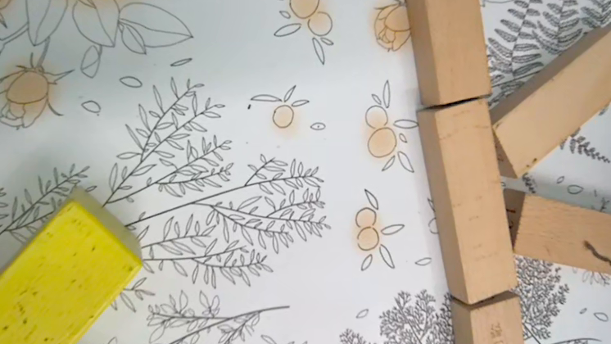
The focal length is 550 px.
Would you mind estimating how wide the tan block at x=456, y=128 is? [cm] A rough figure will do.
3 centimeters.
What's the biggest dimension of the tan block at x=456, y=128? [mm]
76 millimeters.
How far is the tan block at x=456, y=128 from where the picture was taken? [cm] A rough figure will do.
22 centimeters.
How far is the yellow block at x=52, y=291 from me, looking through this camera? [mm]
162 millimeters.
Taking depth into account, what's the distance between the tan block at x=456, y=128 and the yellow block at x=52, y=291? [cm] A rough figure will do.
15 centimeters.
